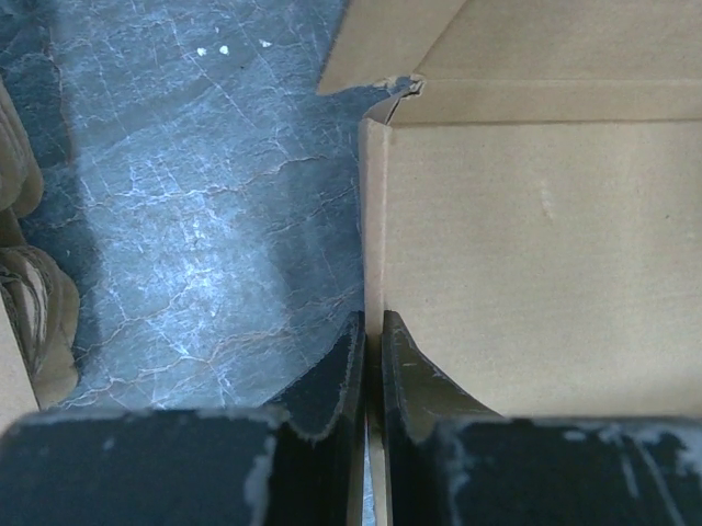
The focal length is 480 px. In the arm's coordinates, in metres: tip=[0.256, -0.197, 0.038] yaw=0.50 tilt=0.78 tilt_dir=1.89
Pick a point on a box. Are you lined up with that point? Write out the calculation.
Box: at (587, 194)
Spot straight below the gripper: (361, 305)
Gap right in the picture ≈ 0.082 m
Gap up in the picture ≈ 0.040 m
Picture right, in the arm's axes = (cos(yaw), sin(yaw)) = (cos(0.50), sin(0.50)) = (0.878, 0.479)
Picture up, in the arm's axes = (-sin(yaw), cos(yaw)) = (-0.479, 0.878)
Move = gap right × picture right + gap up × picture up = 0.082 × (0.878, 0.479) + 0.040 × (-0.479, 0.878) = (0.053, 0.074) m
Goal = tip + move = (0.256, -0.197) + (0.053, 0.074) = (0.309, -0.123) m
Distance to move = √(0.053² + 0.074²) = 0.091 m
Lined up (within 0.02 m)? 0.091 ≥ 0.02, so no
